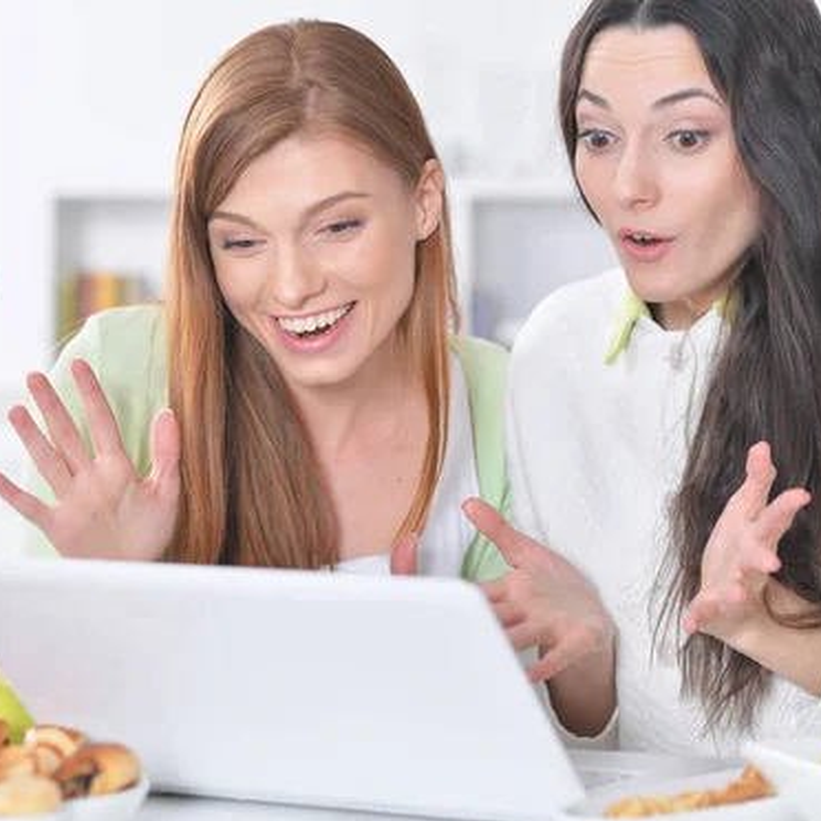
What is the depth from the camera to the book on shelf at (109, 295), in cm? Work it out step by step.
Edge pixels: (55, 338), (151, 291)
Real size across the view ≈ 26.9 cm
Size in pixels = √((151 − 55)² + (338 − 291)²) = 107 px
Focal length ≈ 1790 px
Distance from the camera = focal length × real size / size in pixels = 1790 × 26.9 / 107 = 450.0 cm
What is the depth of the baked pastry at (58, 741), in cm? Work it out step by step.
Edge pixels: (28, 731), (80, 748)
Real size across the view ≈ 3.8 cm
Size in pixels = √((80 − 28)² + (748 − 731)²) = 55 px
Distance from the camera = focal length × real size / size in pixels = 1790 × 3.8 / 55 = 123.7 cm
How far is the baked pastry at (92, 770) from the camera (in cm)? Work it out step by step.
Edge pixels: (54, 775), (141, 767)
Real size across the view ≈ 5.9 cm
Size in pixels = √((141 − 54)² + (775 − 767)²) = 87 px
Distance from the camera = focal length × real size / size in pixels = 1790 × 5.9 / 87 = 121.4 cm
